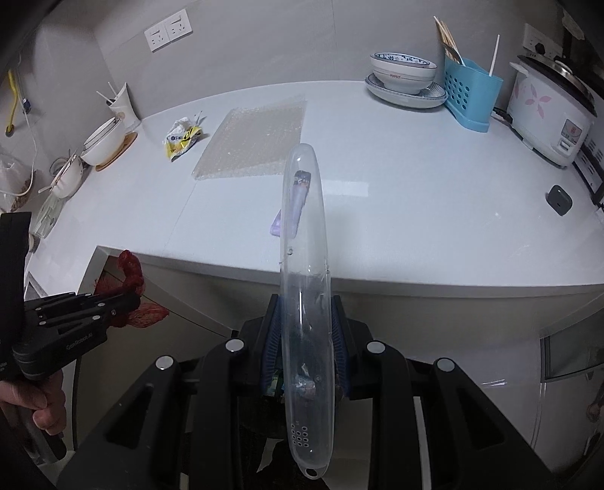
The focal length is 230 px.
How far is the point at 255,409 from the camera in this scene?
46.4cm

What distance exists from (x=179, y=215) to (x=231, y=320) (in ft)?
1.66

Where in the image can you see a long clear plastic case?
(304, 234)

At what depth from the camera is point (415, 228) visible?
24.0cm

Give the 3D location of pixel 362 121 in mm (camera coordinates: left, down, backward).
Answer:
(-101, -225, -369)

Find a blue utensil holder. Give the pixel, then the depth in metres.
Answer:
[470, 92], 0.288 metres

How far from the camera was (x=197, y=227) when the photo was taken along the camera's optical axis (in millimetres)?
280

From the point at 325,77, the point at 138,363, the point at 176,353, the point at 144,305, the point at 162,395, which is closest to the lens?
the point at 162,395

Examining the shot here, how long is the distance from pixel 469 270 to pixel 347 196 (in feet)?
0.55

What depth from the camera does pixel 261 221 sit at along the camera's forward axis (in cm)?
27.1

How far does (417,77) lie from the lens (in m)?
0.33

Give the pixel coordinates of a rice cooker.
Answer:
(551, 109)

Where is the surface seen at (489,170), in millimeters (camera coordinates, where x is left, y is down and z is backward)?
(-298, -123, -279)

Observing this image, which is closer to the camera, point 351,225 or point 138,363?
point 351,225

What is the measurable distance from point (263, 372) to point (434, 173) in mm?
323

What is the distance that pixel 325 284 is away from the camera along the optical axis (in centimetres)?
12.2

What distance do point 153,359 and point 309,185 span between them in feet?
2.06

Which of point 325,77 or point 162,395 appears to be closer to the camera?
point 162,395

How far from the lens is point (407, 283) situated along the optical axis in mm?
212

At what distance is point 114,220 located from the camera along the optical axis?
0.33m
